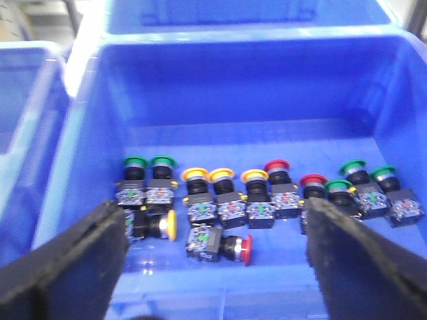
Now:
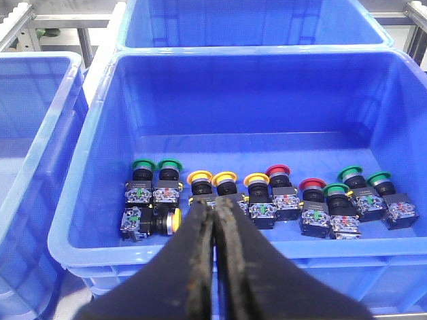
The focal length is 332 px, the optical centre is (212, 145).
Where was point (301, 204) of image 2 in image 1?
[301, 203]
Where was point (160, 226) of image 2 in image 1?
[155, 230]
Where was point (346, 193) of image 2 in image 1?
[348, 190]
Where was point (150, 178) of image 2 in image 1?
[142, 177]
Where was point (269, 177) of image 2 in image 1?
[268, 173]
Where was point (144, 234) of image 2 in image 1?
[138, 238]
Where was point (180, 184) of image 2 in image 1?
[174, 182]
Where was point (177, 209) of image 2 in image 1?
[171, 211]
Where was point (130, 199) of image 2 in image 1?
[122, 200]
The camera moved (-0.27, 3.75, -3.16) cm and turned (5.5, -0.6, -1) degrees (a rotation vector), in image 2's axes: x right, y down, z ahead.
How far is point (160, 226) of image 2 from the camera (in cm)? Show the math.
Match in image 1: (155, 230)
Lens distortion: small
With the camera's turn undone = (155, 230) rotated by (-5.5, 0.6, 1) degrees = (155, 264)
Shift in y = 264 − 226 = 38 px
Pixels from centre = 264 − 145 = 119 px
Depth = (focal length × move down − pixels from centre × move ahead) / shift = (332 × 3.75 − 119 × (-3.16)) / 38 = (1245 − (-376.04)) / 38 = 1621.04 / 38 = 42.7 cm
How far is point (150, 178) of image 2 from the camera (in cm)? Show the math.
Match in image 1: (142, 177)
Lens distortion: small
With the camera's turn undone = (142, 177) rotated by (-5.5, 0.6, 1) degrees = (144, 208)
Shift in y = 208 − 178 = 30 px
Pixels from centre = 208 − 145 = 63 px
Depth = (focal length × move down − pixels from centre × move ahead) / shift = (332 × 3.75 − 63 × (-3.16)) / 30 = (1245 − (-199.08)) / 30 = 1444.08 / 30 = 48.1 cm
